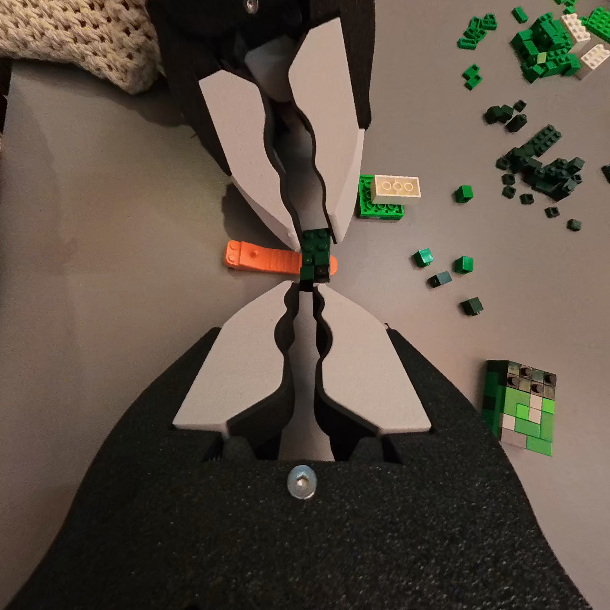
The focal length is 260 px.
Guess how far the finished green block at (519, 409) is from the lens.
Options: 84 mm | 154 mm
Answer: 154 mm
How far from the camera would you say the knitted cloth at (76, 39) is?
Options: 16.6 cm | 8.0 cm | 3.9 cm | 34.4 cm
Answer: 16.6 cm
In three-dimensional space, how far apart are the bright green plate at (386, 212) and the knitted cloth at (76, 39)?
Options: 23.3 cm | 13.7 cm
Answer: 23.3 cm
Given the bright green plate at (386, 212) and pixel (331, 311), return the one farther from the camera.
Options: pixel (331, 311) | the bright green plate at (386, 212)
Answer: the bright green plate at (386, 212)
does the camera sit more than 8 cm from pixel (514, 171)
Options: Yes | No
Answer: Yes
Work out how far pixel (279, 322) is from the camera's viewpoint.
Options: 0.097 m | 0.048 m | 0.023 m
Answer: 0.097 m
